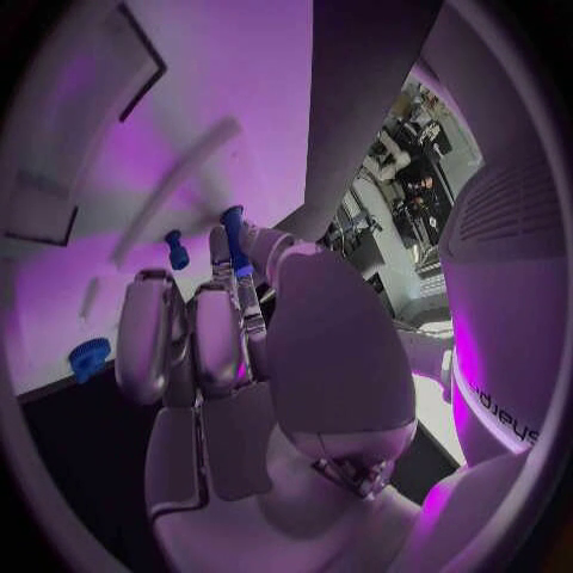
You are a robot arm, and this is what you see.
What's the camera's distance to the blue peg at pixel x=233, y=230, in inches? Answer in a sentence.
The estimated depth of the blue peg at pixel x=233, y=230 from the camera is 4.5 inches.
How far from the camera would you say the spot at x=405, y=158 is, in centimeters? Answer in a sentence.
The spot at x=405, y=158 sits 146.9 centimeters from the camera.
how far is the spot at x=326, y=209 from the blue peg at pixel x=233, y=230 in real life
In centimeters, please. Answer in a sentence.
The straight-line distance between the blue peg at pixel x=233, y=230 and the spot at x=326, y=209 is 27.8 centimeters.
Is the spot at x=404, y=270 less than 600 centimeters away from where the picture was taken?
yep
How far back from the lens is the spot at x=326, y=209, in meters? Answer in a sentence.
In this image, the depth of the spot at x=326, y=209 is roughly 0.335 meters.
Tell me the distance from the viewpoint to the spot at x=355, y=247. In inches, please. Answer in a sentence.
The spot at x=355, y=247 appears at a camera distance of 56.8 inches.
